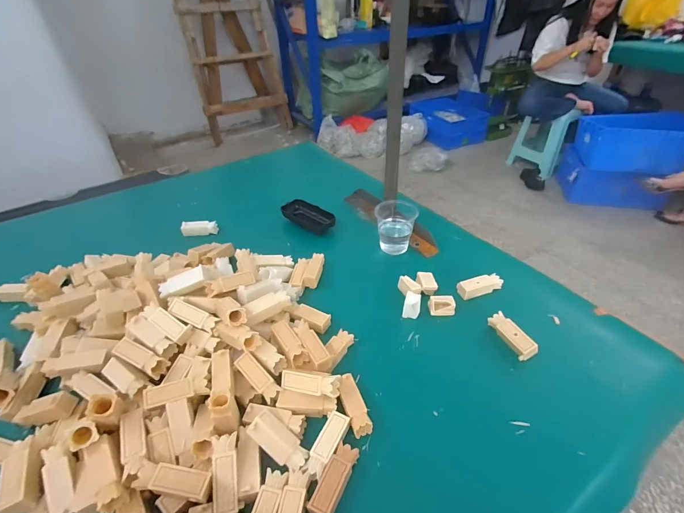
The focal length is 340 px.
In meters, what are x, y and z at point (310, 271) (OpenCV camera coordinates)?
(-0.048, 0.024, 0.522)

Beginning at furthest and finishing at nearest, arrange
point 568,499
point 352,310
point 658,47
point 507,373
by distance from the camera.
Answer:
point 658,47 > point 352,310 > point 507,373 > point 568,499

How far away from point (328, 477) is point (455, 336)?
22.8 centimetres

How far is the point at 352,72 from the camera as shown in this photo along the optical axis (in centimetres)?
257.6

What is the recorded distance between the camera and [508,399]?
1.217 feet

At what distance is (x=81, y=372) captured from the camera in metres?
0.381

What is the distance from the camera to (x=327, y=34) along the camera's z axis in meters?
2.441

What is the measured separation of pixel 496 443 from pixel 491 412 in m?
0.031

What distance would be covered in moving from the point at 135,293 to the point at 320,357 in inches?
9.34

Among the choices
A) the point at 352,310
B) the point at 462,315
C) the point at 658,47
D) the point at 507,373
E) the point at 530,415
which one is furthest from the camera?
the point at 658,47

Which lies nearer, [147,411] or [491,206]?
[147,411]

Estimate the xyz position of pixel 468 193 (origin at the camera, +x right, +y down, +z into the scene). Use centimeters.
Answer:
(76.0, -37.4, 205.3)

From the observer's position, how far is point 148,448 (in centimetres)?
31.7

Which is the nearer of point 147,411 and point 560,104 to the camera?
point 147,411

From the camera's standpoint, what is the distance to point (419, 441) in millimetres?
344

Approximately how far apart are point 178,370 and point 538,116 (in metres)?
2.508

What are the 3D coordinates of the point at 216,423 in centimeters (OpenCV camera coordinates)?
(-11.9, 15.8, 32.6)

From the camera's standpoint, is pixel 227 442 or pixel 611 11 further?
pixel 611 11

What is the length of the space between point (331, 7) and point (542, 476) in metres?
2.769

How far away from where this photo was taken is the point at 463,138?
8.131 ft

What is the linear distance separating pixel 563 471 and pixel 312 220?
0.505 metres

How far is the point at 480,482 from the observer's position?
314 millimetres

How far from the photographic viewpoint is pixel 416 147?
2.394 m
